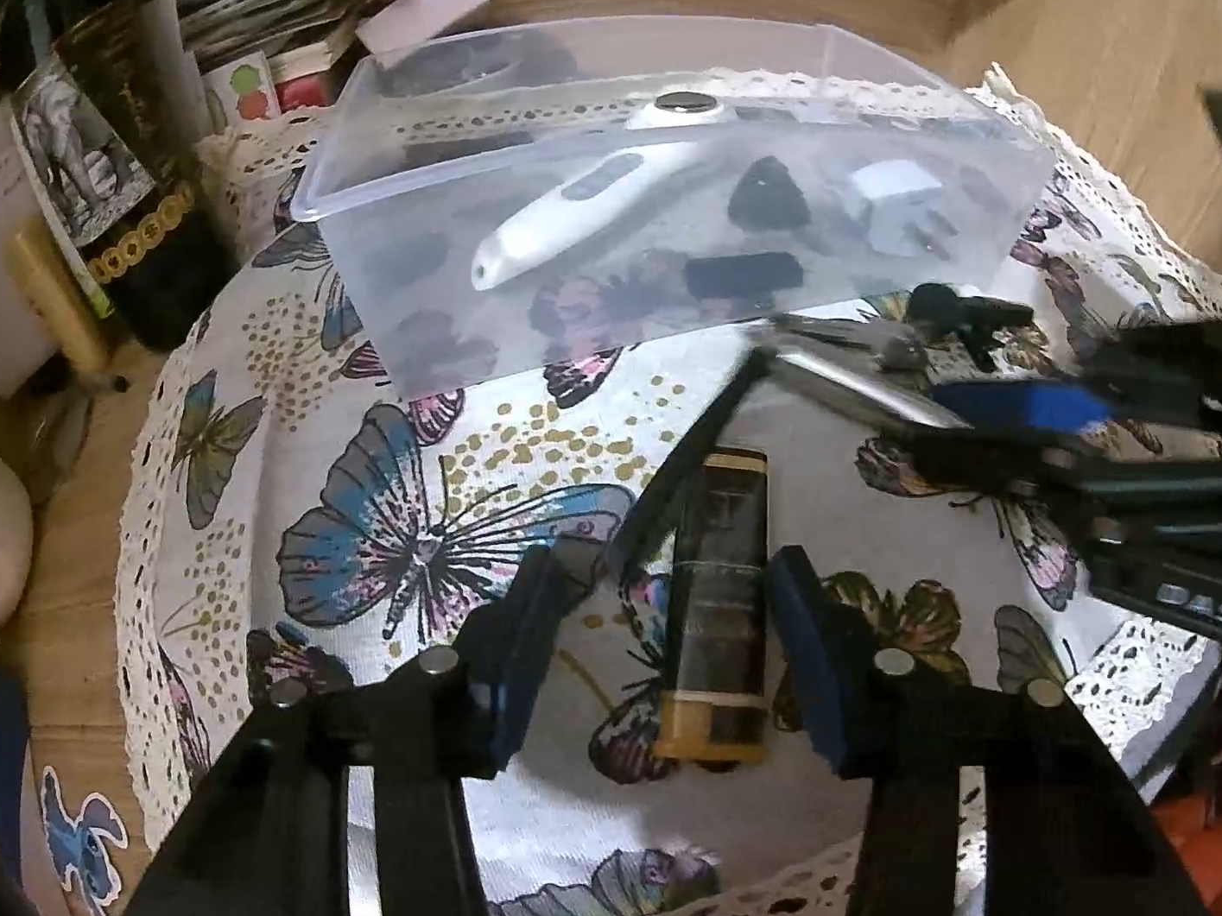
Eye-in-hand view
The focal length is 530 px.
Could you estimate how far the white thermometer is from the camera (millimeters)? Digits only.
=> 115
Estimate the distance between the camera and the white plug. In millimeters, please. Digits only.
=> 154
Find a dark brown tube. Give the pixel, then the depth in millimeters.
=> (722, 620), 108 mm
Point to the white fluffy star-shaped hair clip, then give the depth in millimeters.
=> not in frame
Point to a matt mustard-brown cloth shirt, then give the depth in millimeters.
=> can't see any matt mustard-brown cloth shirt
